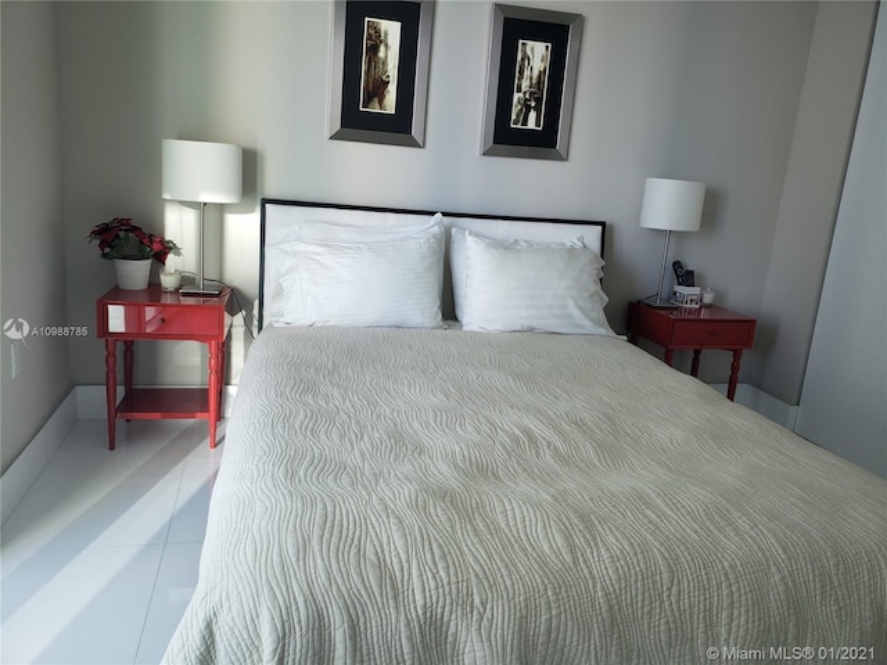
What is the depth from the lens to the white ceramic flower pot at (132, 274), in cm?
287.5
